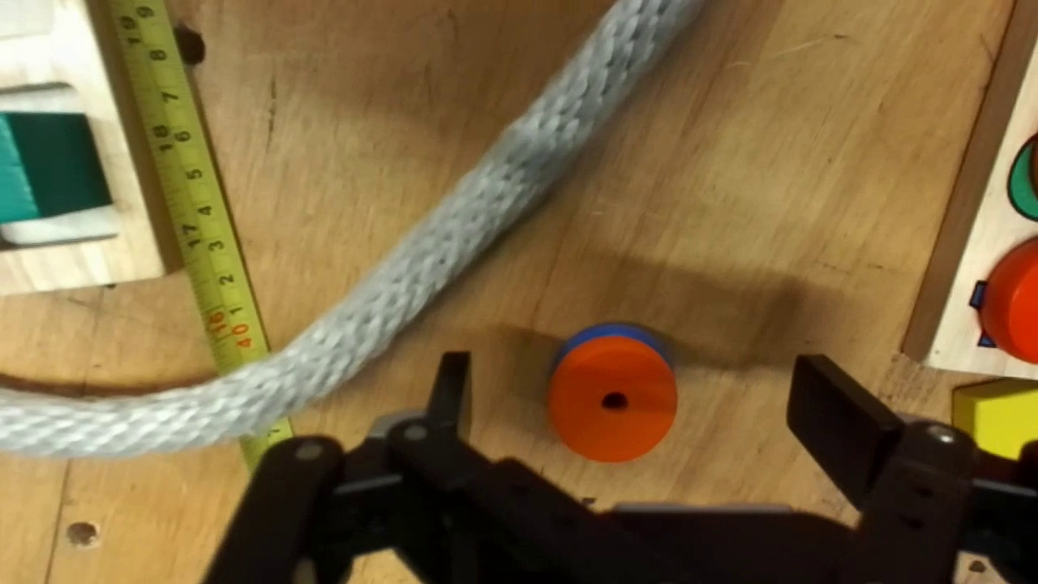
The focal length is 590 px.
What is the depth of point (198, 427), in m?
0.163
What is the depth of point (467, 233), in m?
0.156
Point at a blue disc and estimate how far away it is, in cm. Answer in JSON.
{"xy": [614, 330], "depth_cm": 17.9}
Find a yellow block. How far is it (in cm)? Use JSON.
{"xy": [997, 418], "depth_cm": 18.5}
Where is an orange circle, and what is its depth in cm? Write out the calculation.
Position in the image: (614, 431)
Edges: (612, 323), (612, 462)
Size in pixels = 462 - 323 = 139 px
True size ≈ 4.2 cm
Depth = focal length × true size / size in pixels = 590 × 4.2 / 139 = 17.8 cm
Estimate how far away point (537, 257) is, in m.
0.176
